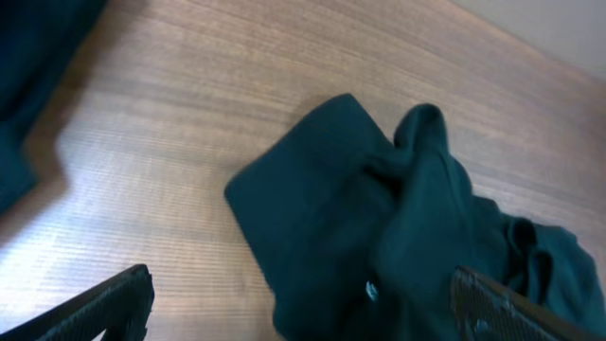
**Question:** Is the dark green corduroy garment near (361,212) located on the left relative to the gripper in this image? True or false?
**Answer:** False.

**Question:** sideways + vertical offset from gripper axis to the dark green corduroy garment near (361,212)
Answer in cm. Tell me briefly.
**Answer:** You'd move 4 cm right and 5 cm down.

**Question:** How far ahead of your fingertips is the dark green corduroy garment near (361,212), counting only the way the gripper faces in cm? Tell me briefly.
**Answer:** Around 11 cm to go.

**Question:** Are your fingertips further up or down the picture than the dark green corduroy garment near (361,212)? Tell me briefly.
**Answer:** The fingertips are further down in the picture.

